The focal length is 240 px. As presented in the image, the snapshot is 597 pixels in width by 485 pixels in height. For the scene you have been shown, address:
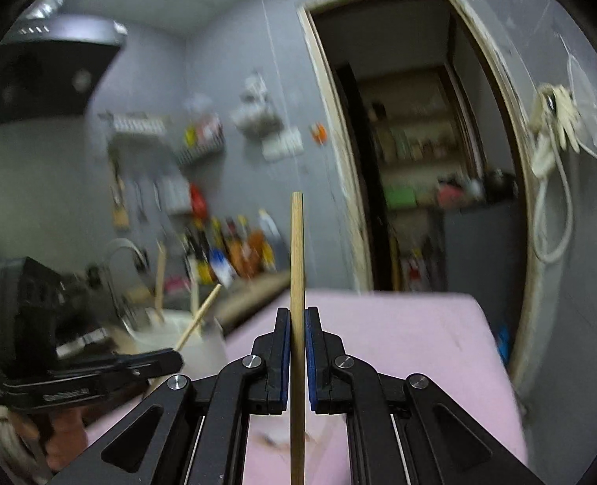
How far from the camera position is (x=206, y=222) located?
114.4 centimetres

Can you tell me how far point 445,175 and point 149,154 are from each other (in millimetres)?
2097

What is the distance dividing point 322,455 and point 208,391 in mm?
196

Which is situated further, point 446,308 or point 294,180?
point 294,180

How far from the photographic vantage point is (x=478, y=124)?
125.7cm

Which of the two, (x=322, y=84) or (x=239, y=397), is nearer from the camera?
(x=239, y=397)

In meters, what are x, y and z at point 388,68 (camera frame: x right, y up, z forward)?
(0.789, 1.519, 1.603)

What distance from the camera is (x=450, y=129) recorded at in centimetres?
161.1

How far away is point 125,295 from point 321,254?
32.17 inches

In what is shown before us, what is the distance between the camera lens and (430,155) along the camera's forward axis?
5.710ft

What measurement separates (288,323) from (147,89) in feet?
4.439

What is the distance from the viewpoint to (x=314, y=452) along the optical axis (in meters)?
0.173

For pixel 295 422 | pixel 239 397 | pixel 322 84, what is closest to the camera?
pixel 239 397

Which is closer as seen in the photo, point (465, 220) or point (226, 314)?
point (226, 314)

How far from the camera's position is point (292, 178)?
921mm

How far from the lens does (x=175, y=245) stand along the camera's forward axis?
1.024m

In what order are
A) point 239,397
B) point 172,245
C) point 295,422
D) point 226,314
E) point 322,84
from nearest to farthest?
point 239,397 < point 295,422 < point 226,314 < point 322,84 < point 172,245

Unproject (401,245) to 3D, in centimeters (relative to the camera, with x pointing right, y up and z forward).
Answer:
(89.0, -2.0, 196.2)

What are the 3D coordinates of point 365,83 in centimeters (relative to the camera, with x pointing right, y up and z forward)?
(61.1, 144.8, 179.6)

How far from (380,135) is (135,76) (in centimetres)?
188.9

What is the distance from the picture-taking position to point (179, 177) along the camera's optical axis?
1.072 meters

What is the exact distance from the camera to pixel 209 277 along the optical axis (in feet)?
3.029

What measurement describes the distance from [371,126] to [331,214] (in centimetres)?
144.5
